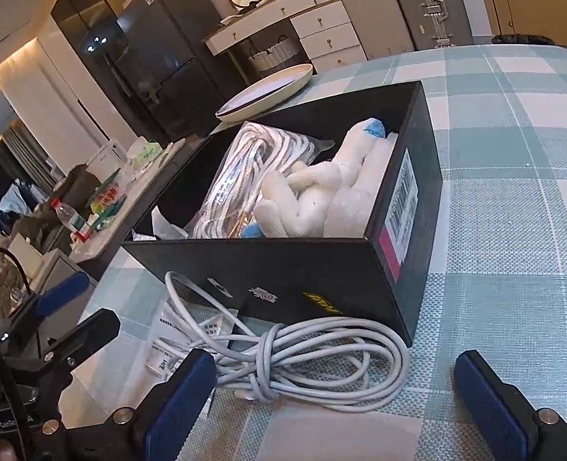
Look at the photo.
| camera depth of the surface at <296, 372> | 122 millimetres |
| range offset the surface at <332, 35> behind the surface at <555, 143> | 1381 millimetres |
| the surface at <230, 136> z distance from camera | 232 millimetres |
| the surface at <209, 260> depth (from camera) | 131 millimetres |
| distance from the surface at <230, 136> to the surface at <531, 165> | 225 millimetres |
| distance from camera to the surface at <272, 155> | 184 millimetres |
| the surface at <531, 165> distance from lens | 149 millimetres |
